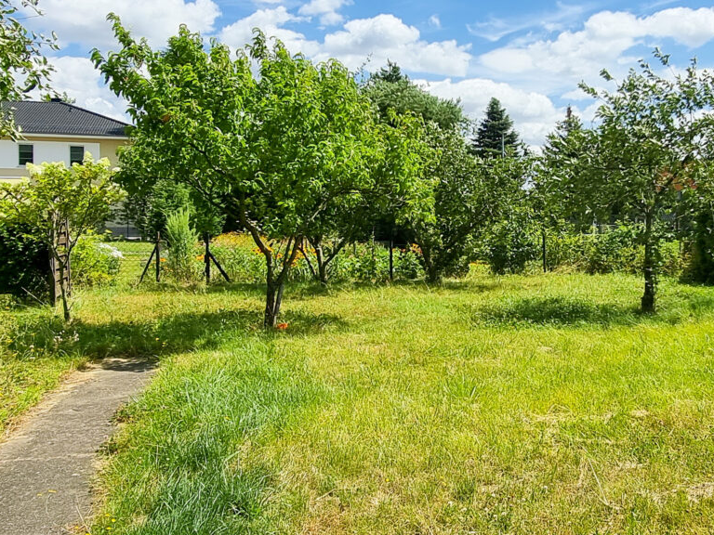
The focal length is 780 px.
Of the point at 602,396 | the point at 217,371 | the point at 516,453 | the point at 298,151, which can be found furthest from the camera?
the point at 298,151

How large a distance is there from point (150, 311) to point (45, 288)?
2.48m

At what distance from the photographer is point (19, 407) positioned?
25.4 feet

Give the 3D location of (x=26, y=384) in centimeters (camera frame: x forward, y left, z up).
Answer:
(837, 304, -108)

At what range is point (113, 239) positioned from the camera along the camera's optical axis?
116 feet

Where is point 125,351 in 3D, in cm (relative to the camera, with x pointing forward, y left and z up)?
(1057, 273, -99)

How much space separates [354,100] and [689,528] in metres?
9.36

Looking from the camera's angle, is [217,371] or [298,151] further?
[298,151]

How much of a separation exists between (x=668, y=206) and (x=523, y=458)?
8195 mm

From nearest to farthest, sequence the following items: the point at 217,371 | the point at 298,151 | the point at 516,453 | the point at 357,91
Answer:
the point at 516,453 → the point at 217,371 → the point at 298,151 → the point at 357,91

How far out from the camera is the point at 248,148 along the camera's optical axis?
10.8 m

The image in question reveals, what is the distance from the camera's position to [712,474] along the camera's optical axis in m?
5.05

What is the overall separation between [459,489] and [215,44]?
26.9ft

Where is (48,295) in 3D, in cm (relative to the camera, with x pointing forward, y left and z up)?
(1448, 498, -40)

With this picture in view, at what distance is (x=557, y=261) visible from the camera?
20.6 metres

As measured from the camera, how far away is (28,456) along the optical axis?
21.4ft

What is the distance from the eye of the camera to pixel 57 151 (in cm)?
3948

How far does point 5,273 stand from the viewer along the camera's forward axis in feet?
47.9

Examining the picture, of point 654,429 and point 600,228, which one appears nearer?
point 654,429

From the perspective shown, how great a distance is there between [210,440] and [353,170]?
19.6 ft

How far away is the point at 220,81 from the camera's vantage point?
1111 cm

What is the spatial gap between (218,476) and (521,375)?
3.61 m

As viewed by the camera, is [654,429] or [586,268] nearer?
[654,429]
